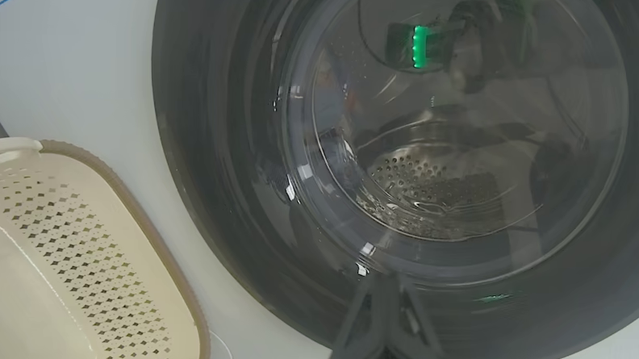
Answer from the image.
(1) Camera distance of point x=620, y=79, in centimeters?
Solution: Depth: 27.7 centimeters.
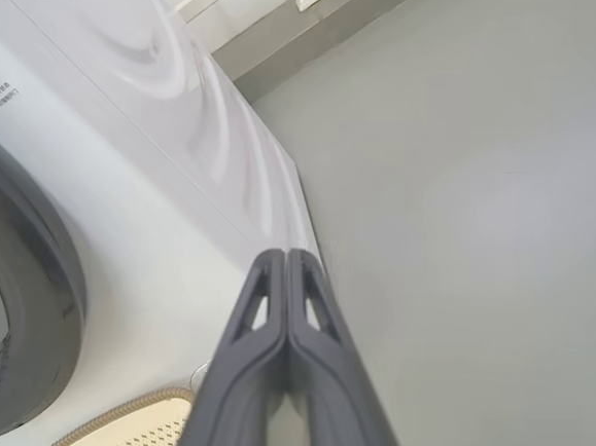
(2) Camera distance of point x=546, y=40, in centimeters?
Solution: Depth: 80.2 centimeters.
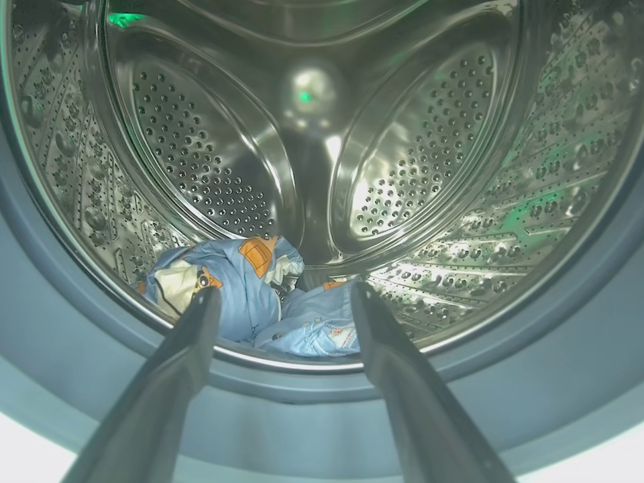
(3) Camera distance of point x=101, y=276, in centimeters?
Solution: Depth: 18.3 centimeters.
